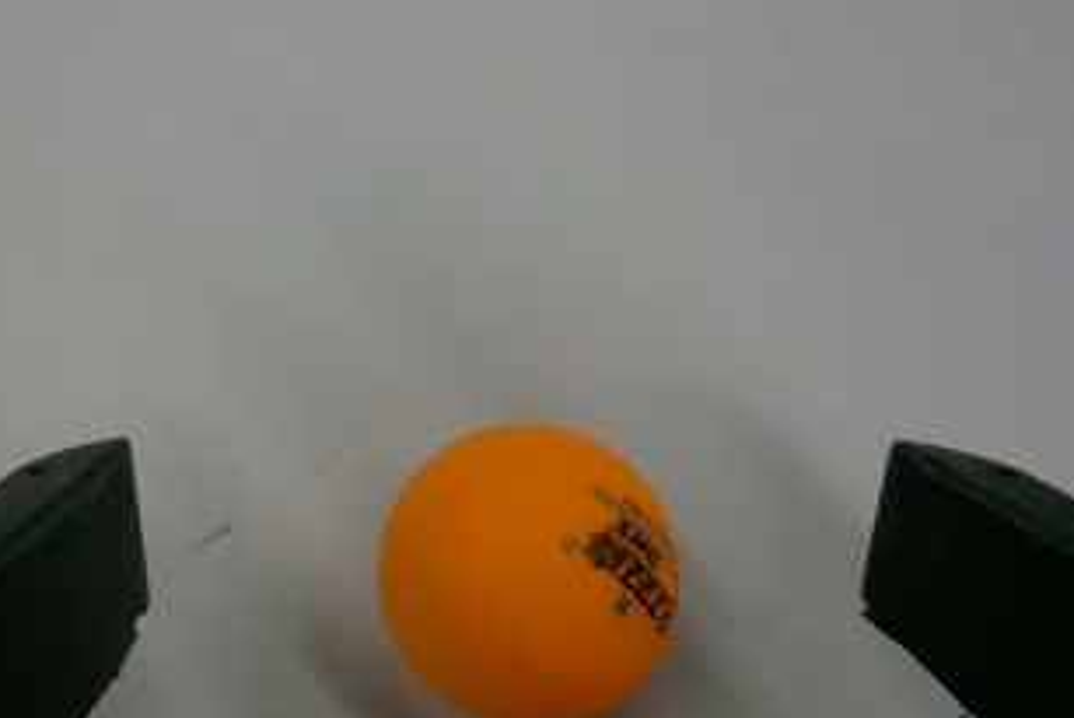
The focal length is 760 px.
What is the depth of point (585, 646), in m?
0.086
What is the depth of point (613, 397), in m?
0.137
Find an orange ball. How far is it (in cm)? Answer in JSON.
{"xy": [530, 548], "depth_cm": 8.6}
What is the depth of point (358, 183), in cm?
14.9
